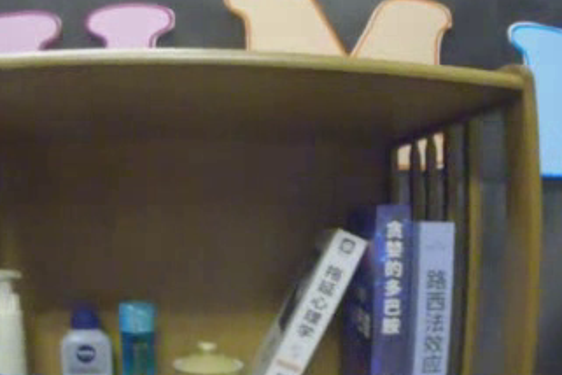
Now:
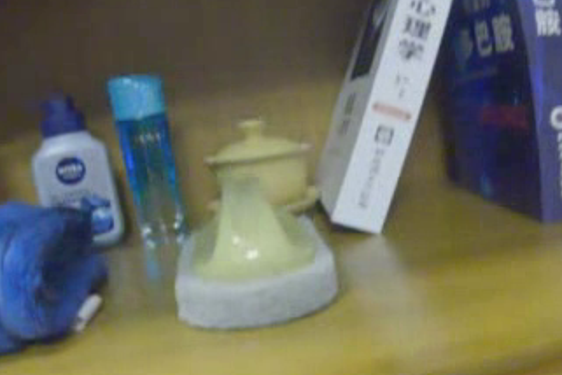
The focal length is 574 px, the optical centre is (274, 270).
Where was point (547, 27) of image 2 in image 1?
[389, 329]
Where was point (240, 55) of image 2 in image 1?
[211, 284]
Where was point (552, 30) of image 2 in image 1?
[392, 331]
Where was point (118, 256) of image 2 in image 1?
out of view
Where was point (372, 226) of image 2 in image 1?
out of view
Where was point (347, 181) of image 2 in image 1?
out of view
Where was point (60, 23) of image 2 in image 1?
[93, 237]
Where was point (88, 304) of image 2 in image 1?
out of view
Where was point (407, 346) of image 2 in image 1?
out of view
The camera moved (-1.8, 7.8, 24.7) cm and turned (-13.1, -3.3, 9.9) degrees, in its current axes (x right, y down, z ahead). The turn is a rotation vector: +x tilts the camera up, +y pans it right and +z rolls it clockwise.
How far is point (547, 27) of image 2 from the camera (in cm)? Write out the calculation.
Match in image 1: (389, 329)
Lens distortion: too large to triangulate
Depth by eye ~ 27.5 cm
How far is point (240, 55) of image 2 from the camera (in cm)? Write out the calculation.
Match in image 1: (211, 284)
Lens distortion: too large to triangulate
Depth by eye ~ 45.7 cm
